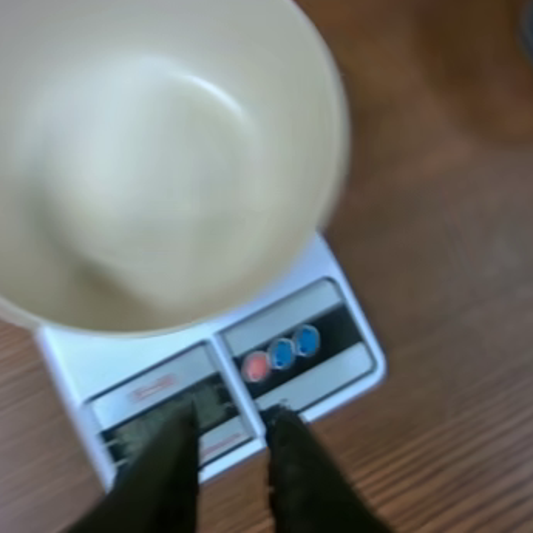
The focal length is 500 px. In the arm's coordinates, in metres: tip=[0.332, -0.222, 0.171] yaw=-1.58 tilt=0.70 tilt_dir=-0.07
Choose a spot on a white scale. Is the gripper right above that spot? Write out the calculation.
White scale: at (280, 356)
Spot straight below the gripper: (220, 400)
Gap right in the picture ≈ 0.031 m
Gap up in the picture ≈ 0.022 m
Picture right, in the arm's axes = (cos(yaw), sin(yaw)) = (cos(-1.58), sin(-1.58)) = (-0.009, -1.000)
Picture up, in the arm's axes = (-sin(yaw), cos(yaw)) = (1.000, -0.009)
Move = gap right × picture right + gap up × picture up = 0.031 × (-0.009, -1.000) + 0.022 × (1.000, -0.009) = (0.022, -0.031) m
New position = tip + move = (0.332, -0.222) + (0.022, -0.031) = (0.354, -0.253) m
Distance to move = √(0.022² + (-0.031)²) = 0.038 m
Lined up (within 0.02 m)? 0.038 ≥ 0.02, so no
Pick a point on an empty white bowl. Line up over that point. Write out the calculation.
Empty white bowl: at (119, 149)
Spot straight below the gripper: (220, 400)
Gap right in the picture ≈ -0.054 m
Gap up in the picture ≈ 0.123 m
Picture right, in the arm's axes = (cos(yaw), sin(yaw)) = (cos(-1.58), sin(-1.58)) = (-0.009, -1.000)
Picture up, in the arm's axes = (-sin(yaw), cos(yaw)) = (1.000, -0.009)
Move = gap right × picture right + gap up × picture up = -0.054 × (-0.009, -1.000) + 0.123 × (1.000, -0.009) = (0.123, 0.053) m
New position = tip + move = (0.332, -0.222) + (0.123, 0.053) = (0.455, -0.169) m
Distance to move = √(0.123² + 0.053²) = 0.134 m
Lined up before moving (within 0.02 m)? 0.134 ≥ 0.02, so no
